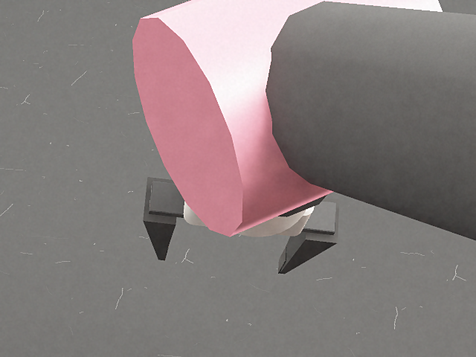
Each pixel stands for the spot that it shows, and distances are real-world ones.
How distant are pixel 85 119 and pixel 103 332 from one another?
308 millimetres

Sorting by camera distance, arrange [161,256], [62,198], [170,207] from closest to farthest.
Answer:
[170,207]
[161,256]
[62,198]

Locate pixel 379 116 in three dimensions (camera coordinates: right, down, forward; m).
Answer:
(0.052, -0.023, 0.465)

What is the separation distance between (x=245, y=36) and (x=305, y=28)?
2.8 cm

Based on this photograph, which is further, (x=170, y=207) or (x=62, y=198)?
(x=62, y=198)

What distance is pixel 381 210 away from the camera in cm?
108.0

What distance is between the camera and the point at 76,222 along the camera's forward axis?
1109 millimetres

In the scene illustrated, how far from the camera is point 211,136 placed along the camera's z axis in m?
0.558

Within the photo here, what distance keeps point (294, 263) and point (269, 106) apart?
0.292 meters

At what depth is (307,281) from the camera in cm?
101.7

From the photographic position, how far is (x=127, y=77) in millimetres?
1294

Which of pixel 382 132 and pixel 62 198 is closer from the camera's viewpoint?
pixel 382 132

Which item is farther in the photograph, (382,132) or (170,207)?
(170,207)

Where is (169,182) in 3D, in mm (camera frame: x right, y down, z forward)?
(-41, 2, 761)

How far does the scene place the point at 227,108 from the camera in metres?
0.536

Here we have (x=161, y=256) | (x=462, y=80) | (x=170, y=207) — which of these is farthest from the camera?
(x=161, y=256)

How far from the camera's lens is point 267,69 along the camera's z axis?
544mm

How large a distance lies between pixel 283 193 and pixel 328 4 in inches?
3.37

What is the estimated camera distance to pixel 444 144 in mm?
432

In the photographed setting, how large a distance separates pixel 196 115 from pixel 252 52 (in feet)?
0.134

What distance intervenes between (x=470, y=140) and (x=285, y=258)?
0.417 m

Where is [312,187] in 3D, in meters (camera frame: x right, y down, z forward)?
(0.034, 0.004, 0.574)

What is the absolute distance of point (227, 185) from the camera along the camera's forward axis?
56.3 cm
